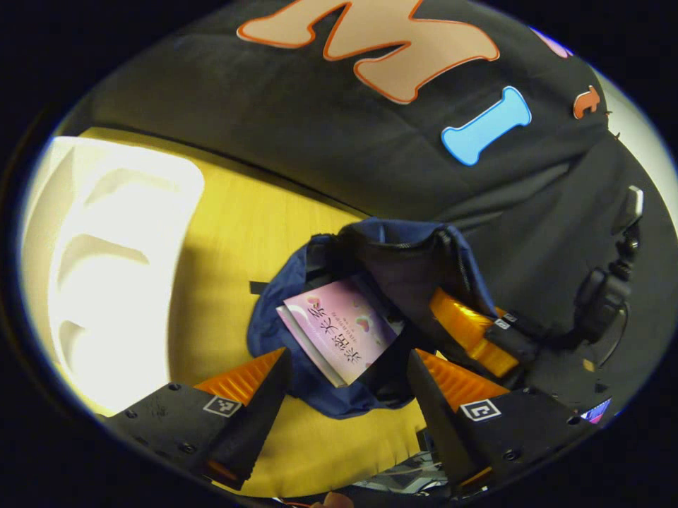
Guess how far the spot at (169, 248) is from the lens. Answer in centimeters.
~13.5 cm

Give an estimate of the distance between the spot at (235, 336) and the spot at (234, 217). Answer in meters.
~0.249 m

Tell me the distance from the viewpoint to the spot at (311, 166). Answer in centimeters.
~45.8 cm

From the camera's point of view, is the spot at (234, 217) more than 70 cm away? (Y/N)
N

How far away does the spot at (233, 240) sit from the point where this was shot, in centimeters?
~37.3 cm

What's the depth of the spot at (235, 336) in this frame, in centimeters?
~28.3 cm

